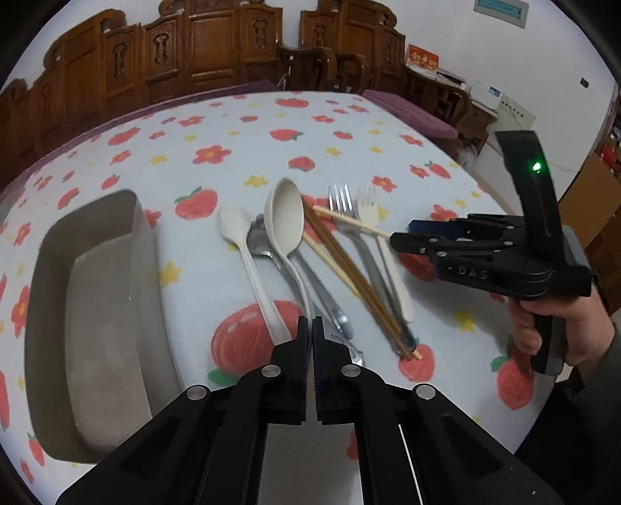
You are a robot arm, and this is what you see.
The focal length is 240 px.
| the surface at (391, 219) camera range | 10.0 inches |
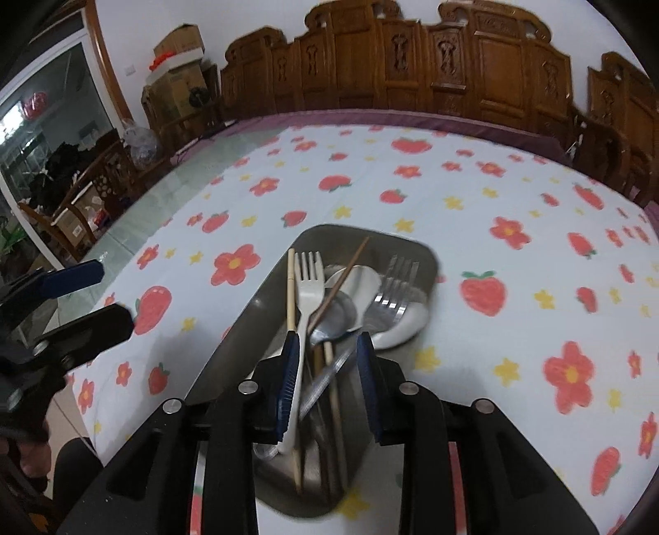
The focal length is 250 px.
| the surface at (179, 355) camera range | 9.0 inches |
